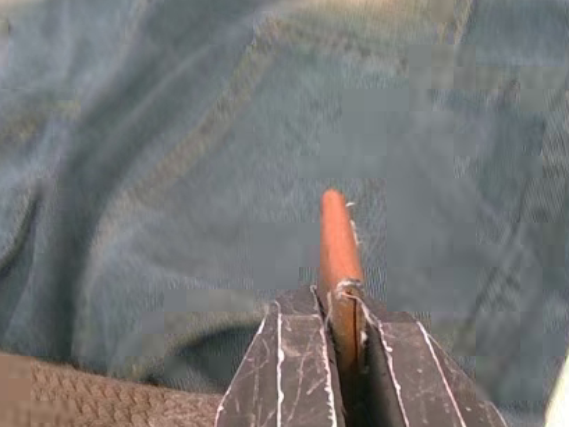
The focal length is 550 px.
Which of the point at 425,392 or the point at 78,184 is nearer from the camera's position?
the point at 425,392

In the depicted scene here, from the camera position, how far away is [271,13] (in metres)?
0.265

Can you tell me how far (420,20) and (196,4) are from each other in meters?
0.111

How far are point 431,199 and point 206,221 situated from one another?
3.35 inches

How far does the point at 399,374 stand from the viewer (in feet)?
0.226

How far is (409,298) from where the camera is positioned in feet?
0.575

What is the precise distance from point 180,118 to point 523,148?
14.2 centimetres

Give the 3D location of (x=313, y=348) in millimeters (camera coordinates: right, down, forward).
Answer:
(4, 18, 72)

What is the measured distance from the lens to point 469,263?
17.8 cm

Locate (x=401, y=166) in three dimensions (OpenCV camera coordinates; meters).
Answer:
(0.044, -0.018, 0.206)

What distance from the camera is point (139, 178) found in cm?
22.8

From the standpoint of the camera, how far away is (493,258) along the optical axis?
0.177m

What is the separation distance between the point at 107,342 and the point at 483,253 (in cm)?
13.1

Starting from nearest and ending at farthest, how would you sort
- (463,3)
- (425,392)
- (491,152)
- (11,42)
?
(425,392), (491,152), (463,3), (11,42)

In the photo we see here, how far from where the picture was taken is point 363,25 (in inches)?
9.72

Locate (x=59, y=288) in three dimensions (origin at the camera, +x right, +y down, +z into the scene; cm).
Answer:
(-8.5, 2.8, 20.5)

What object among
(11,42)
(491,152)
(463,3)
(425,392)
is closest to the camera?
(425,392)

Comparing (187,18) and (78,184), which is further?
(187,18)

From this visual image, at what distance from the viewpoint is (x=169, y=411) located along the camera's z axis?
125mm

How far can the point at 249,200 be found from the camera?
0.214 metres

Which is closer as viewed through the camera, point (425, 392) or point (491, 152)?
point (425, 392)

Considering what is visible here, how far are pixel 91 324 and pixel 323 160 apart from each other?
106 mm

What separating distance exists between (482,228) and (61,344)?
15.3 cm
